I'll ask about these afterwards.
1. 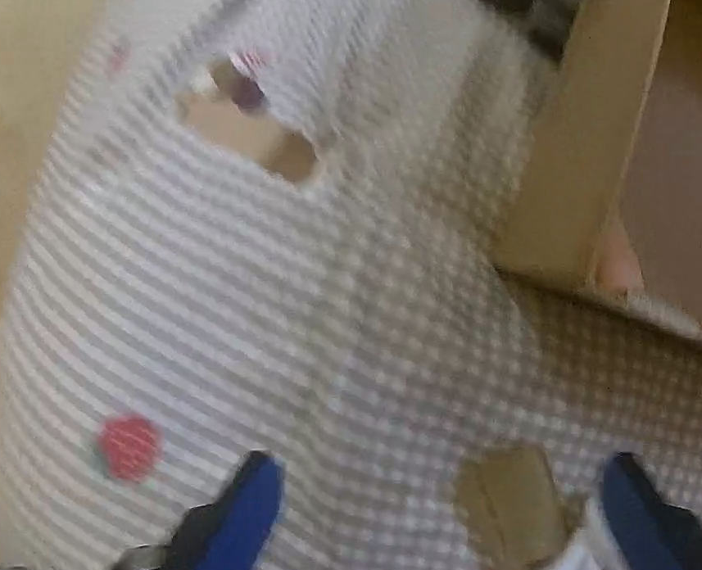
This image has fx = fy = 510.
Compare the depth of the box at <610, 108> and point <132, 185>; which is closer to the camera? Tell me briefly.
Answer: That would be the box at <610, 108>.
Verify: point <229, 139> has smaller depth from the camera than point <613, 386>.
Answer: no
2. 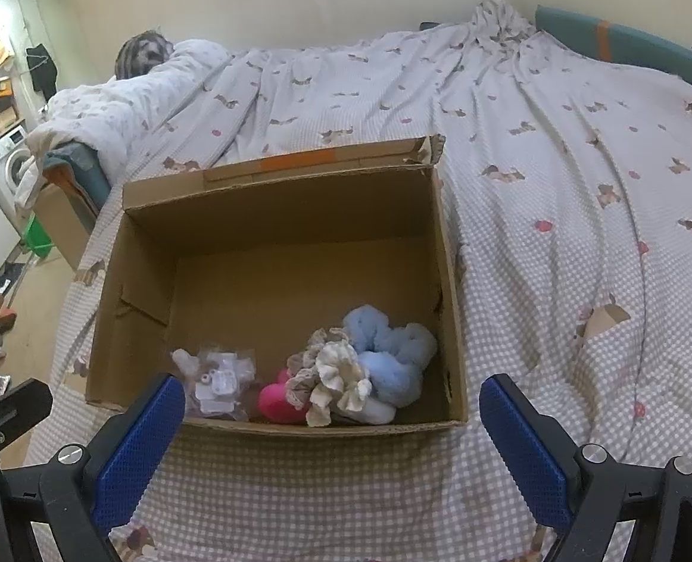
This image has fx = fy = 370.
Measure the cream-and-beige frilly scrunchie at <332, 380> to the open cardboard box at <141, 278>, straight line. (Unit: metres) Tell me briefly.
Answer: The distance is about 0.223 m.
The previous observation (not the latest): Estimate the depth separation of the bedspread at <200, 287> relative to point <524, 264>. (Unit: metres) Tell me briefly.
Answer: About 0.031 m.
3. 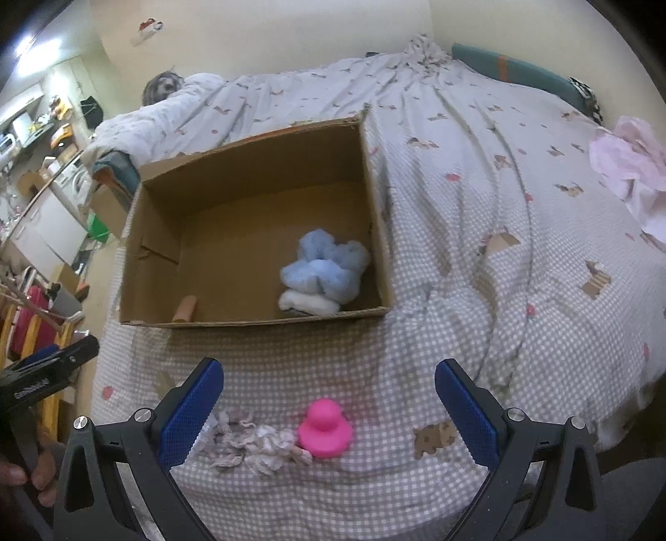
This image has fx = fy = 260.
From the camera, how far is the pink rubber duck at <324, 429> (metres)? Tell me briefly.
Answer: Around 0.184 m.
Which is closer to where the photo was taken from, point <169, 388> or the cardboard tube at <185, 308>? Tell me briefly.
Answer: Point <169, 388> is closer.
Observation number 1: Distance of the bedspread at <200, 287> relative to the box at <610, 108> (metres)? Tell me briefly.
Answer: Close to 0.149 m.
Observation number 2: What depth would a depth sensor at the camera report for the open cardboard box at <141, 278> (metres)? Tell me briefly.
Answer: Looks like 0.321 m.
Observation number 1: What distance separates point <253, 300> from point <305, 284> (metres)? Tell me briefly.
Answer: About 0.020 m apart.
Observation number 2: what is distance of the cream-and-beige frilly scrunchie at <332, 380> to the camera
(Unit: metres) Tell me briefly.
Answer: 0.230 m or so.
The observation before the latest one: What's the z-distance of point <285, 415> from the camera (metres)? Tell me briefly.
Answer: That's 0.277 m.
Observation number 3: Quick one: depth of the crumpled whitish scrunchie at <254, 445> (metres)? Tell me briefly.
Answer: About 0.188 m.
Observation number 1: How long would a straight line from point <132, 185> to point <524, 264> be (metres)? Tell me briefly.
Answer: They're about 0.157 m apart.
